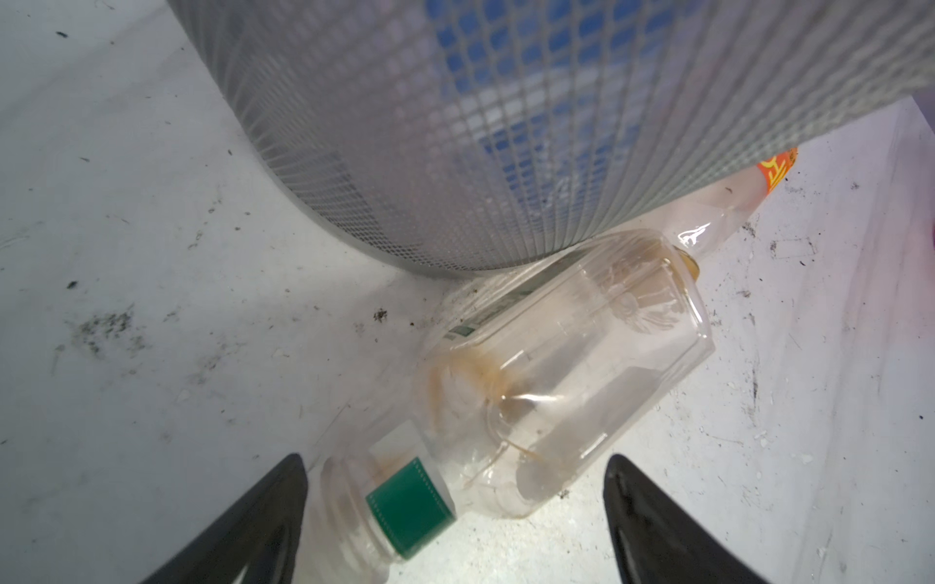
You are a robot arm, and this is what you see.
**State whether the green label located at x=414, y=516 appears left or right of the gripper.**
Left

